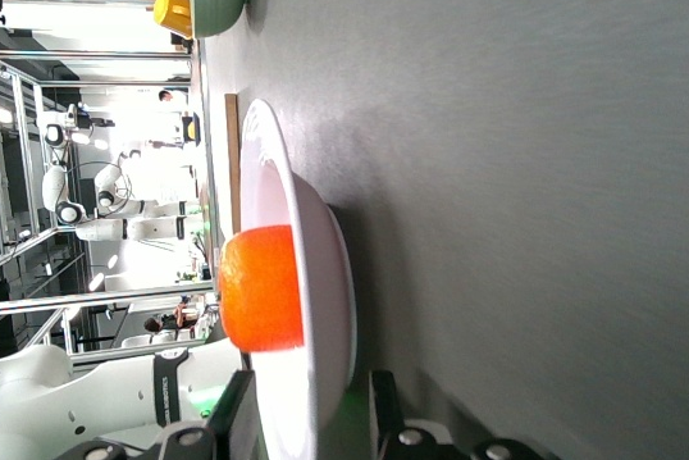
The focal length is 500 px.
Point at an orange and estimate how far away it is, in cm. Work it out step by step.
Position in the image: (259, 273)
Endpoints: (253, 230), (264, 350)
Size in the image = √((264 - 253)² + (350 - 230)²) = 121 px
Actual size ≈ 5.8 cm
Depth = focal length × actual size / size in the image = 500 × 5.8 / 121 = 24.0 cm
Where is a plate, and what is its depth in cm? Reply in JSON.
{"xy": [291, 383], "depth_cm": 29.7}
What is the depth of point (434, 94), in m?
0.148
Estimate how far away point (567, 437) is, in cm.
10.4
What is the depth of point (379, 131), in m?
0.191
